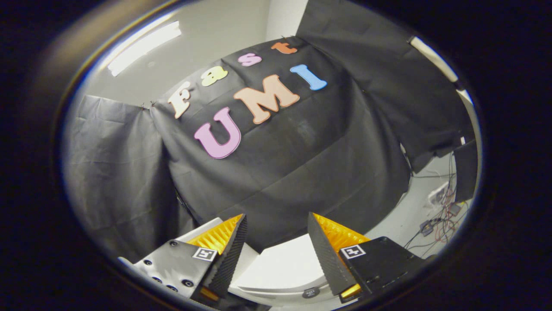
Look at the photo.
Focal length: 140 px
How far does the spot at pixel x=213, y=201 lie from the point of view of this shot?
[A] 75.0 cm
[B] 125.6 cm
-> [A] 75.0 cm
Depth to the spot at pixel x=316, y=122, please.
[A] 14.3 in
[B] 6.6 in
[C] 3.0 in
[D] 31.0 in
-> [D] 31.0 in
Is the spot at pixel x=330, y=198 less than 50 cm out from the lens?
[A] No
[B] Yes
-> [A] No
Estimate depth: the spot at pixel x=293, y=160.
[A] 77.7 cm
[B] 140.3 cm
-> [A] 77.7 cm
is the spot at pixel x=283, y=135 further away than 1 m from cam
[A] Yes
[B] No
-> [B] No
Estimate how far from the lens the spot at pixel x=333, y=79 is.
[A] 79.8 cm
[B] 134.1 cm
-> [A] 79.8 cm
